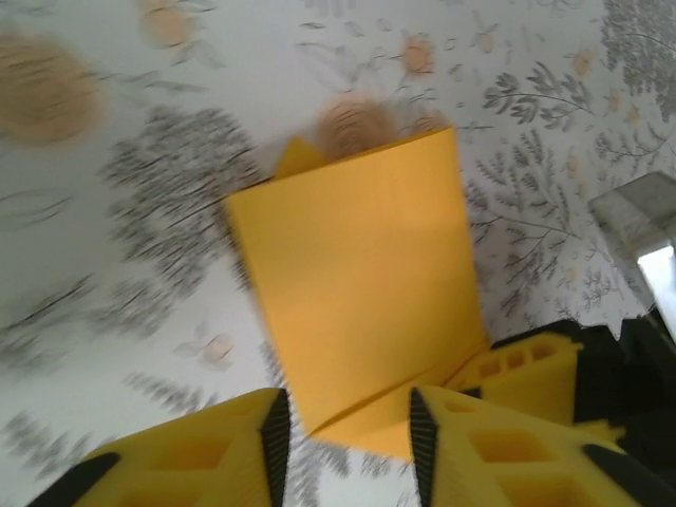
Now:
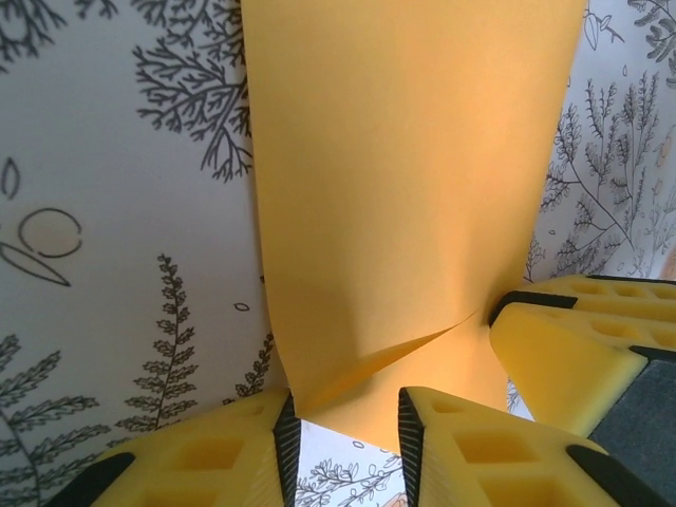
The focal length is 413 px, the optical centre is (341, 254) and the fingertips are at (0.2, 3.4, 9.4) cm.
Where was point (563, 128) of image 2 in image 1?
[469, 193]
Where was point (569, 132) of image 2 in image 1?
[476, 193]
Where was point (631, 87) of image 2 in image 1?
[514, 146]
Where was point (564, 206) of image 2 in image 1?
[495, 236]
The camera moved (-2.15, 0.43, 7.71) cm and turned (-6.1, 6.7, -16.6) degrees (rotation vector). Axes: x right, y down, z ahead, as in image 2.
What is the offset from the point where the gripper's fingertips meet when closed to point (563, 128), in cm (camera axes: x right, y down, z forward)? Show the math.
Same point in image 1: (469, 193)
Lens distortion: small
Corrected for the turn = (469, 193) rotated by (6.1, -6.7, 16.6) degrees = (438, 182)
Parallax in x = 438 - 563 = -125 px
Pixels from centre = 438 - 341 = 97 px
Depth = (focal length * move right - pixels from centre * move ahead) / parallax = (413 * (-2.15) - 97 * 7.71) / (-125) = (-887.95 - 747.87) / (-125) = -1635.82 / (-125) = 13.1 cm
Right of the camera = (x - centre x) * depth / focal length = (563 - 341) * 13.1 / 413 = 7.0 cm
Down from the camera = (y - centre y) * depth / focal length = (128 - 254) * 13.1 / 413 = -4.0 cm
From the fingertips = (right, down, depth) - fingertips = (7.0, -4.0, 13.1) - (0.2, 3.4, 9.4) = (6.8, -7.4, 3.7) cm
Between the fingers? no
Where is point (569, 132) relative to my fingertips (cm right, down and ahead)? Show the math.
Same point in image 1: (476, 193)
Lens distortion: small
Corrected for the turn = (476, 193) rotated by (6.1, -6.7, 16.6) degrees = (444, 185)
Parallax in x = 444 - 569 = -125 px
Pixels from centre = 444 - 341 = 103 px
Depth = (focal length * move right - pixels from centre * move ahead) / parallax = (413 * (-2.15) - 103 * 7.71) / (-125) = (-887.95 - 794.13) / (-125) = -1682.08 / (-125) = 13.5 cm
Right of the camera = (x - centre x) * depth / focal length = (569 - 341) * 13.5 / 413 = 7.5 cm
Down from the camera = (y - centre y) * depth / focal length = (132 - 254) * 13.5 / 413 = -4.0 cm
From the fingertips = (right, down, depth) - fingertips = (7.5, -4.0, 13.5) - (0.2, 3.4, 9.4) = (7.3, -7.4, 4.1) cm
Between the fingers? no
